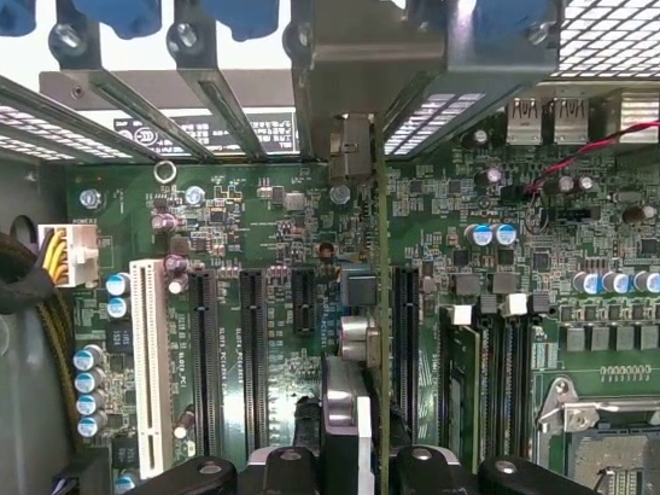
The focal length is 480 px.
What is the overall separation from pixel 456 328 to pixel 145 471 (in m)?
0.133

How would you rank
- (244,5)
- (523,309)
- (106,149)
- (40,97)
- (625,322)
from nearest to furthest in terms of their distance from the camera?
(244,5) < (40,97) < (106,149) < (523,309) < (625,322)

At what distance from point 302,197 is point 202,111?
79 millimetres

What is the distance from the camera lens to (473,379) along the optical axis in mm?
166

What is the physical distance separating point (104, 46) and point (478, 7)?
0.208 feet

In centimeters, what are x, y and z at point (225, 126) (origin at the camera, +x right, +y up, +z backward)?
(-2.9, 3.3, -13.2)

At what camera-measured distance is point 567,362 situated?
0.654 ft

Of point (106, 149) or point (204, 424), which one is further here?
point (204, 424)

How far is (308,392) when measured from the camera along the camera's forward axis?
19.5cm

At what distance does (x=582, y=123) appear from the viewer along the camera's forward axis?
0.181 m

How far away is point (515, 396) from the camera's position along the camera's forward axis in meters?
0.195

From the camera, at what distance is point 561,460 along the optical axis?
20.0 centimetres

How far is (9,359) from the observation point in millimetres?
161

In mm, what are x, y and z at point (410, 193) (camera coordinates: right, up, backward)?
(33, 22, -195)

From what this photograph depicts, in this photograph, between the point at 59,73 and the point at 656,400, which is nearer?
the point at 59,73

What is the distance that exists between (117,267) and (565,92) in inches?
7.14

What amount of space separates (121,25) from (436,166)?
14.1 cm

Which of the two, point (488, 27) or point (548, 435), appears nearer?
point (488, 27)

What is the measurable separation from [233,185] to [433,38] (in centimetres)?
12.1

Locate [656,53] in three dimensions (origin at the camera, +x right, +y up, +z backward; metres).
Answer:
(0.093, 0.055, -0.139)

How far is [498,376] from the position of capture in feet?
0.644

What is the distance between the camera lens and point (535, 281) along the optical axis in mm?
198

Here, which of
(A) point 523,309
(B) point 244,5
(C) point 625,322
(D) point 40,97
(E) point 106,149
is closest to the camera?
(B) point 244,5
